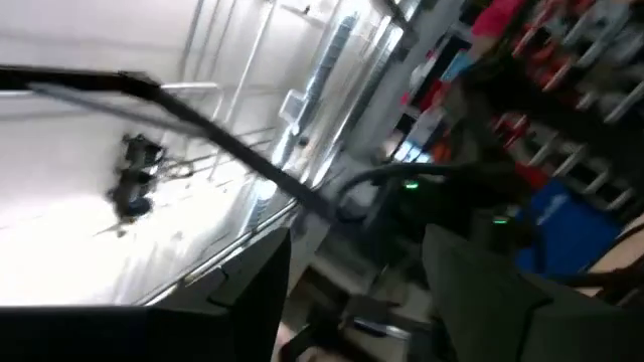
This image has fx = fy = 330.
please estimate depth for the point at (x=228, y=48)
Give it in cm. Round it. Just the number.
294
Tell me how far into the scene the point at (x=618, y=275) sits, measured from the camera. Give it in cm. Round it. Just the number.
50
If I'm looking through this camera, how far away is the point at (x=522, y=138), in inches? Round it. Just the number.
75
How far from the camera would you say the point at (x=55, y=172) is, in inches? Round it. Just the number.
83
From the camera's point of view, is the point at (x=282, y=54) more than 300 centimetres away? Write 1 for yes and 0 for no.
1
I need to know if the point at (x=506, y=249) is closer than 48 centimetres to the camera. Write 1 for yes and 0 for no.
1
